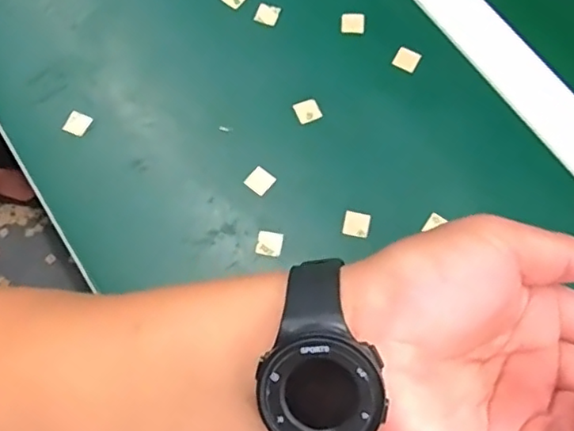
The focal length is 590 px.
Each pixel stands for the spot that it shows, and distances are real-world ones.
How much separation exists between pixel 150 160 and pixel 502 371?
0.254 meters

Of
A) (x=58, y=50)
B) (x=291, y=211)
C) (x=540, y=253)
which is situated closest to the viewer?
(x=540, y=253)

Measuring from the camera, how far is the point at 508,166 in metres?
0.398

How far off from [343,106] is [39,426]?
0.916ft

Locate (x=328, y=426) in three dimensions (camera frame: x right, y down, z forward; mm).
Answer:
(14, 71, 197)

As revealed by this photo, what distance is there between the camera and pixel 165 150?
395mm

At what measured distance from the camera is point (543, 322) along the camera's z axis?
25.2 cm

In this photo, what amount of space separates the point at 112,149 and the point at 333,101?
0.153 m

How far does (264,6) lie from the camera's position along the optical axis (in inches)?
17.26

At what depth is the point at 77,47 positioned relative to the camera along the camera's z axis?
1.393 feet

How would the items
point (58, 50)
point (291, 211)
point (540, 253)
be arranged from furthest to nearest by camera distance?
point (58, 50)
point (291, 211)
point (540, 253)

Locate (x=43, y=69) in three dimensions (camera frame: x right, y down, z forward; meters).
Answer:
(-0.172, -0.103, 0.421)

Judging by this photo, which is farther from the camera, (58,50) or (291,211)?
(58,50)

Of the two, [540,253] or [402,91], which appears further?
[402,91]

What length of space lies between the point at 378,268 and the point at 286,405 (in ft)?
0.194

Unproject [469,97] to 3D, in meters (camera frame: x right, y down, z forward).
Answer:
(0.126, -0.081, 0.414)

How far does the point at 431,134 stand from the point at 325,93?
0.078 m

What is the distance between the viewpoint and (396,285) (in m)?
0.211

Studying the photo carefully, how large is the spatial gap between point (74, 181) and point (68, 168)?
11 millimetres

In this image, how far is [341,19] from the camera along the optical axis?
1.428 ft

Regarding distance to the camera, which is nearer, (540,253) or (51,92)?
(540,253)

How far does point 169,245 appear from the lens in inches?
14.73

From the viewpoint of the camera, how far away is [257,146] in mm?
400
